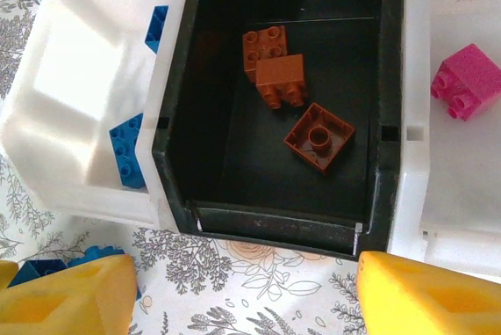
**Question:** Would you agree or disagree that, from the camera's view, the pink lego seen at x=470, y=81 is not on the gripper's right?
a) agree
b) disagree
**Answer:** b

**Question:** If I pad the canvas so the pink lego seen at x=470, y=81 ends up centred, which side needs no padding, left or right?
a) right
b) left
**Answer:** b

